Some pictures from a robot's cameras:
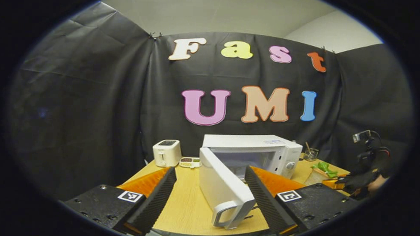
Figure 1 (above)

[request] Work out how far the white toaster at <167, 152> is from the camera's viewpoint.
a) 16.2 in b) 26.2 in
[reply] b) 26.2 in
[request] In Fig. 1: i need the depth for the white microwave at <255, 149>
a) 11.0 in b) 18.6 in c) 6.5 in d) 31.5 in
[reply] b) 18.6 in
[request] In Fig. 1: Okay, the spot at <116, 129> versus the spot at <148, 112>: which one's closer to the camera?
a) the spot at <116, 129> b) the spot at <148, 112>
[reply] a) the spot at <116, 129>
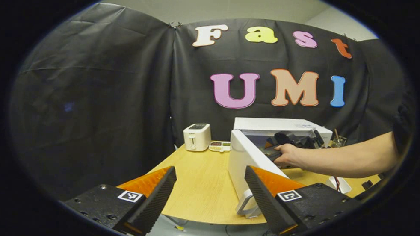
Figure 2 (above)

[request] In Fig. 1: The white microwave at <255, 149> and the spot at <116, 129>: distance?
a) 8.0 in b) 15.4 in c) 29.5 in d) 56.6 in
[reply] c) 29.5 in
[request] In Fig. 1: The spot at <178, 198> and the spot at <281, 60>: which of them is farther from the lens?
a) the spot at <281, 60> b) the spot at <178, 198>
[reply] a) the spot at <281, 60>
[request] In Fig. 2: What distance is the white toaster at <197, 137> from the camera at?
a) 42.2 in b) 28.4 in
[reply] b) 28.4 in
